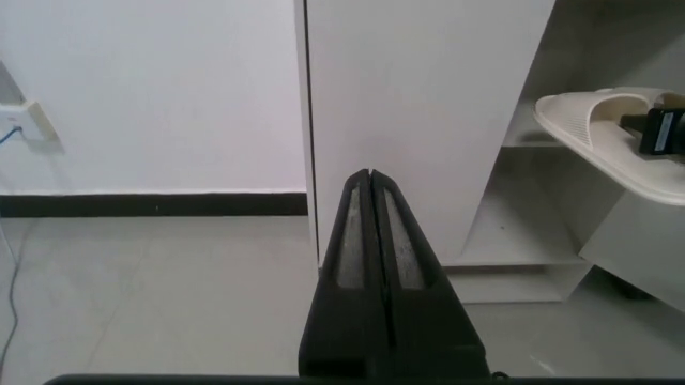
how far is it the surface at [194, 74] to the white slippers at [599, 135]
22 inches.
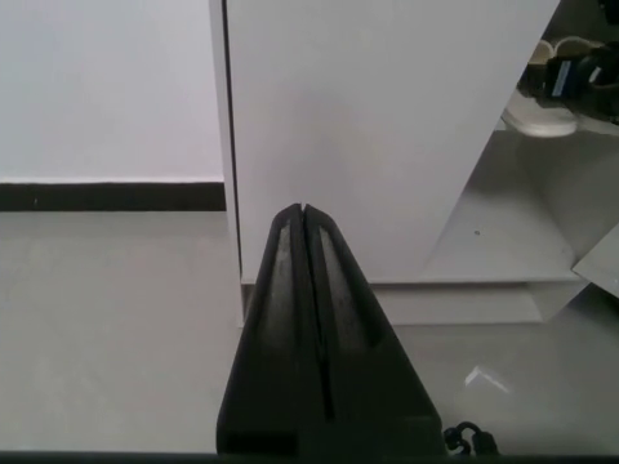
how far is it the floor at [50, 337] to the surface at [559, 213]
28 inches.
